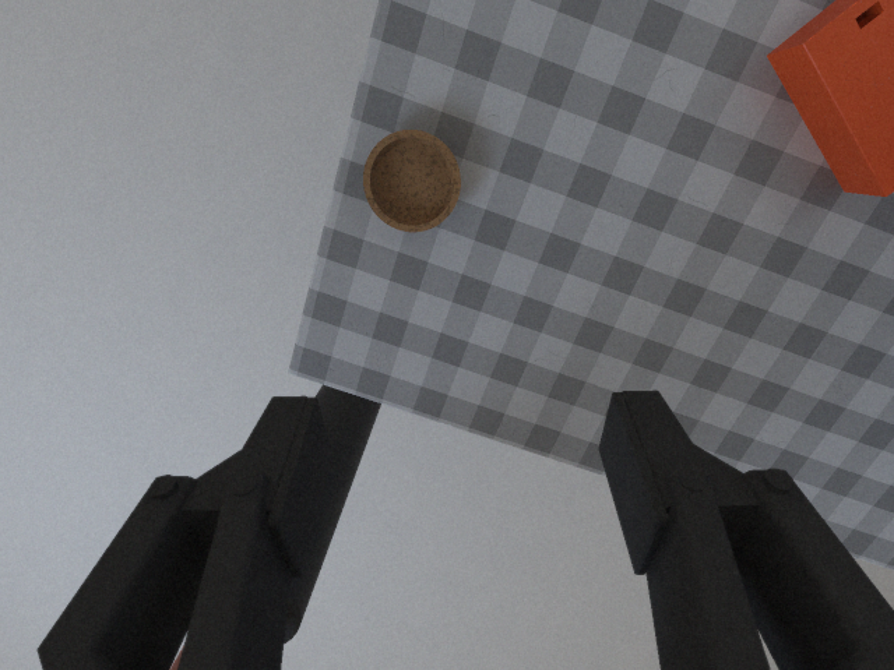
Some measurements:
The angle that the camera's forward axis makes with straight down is 21°.
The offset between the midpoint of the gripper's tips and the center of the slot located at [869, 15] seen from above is 0.21 m.
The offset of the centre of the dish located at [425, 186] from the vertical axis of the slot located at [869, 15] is 0.22 m.
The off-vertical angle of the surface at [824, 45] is 90°.
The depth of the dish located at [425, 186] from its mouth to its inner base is 0.01 m.
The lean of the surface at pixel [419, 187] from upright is 90°.
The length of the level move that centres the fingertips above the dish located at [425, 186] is 0.05 m.
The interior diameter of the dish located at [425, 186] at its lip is 0.05 m.
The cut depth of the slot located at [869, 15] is 0.01 m.
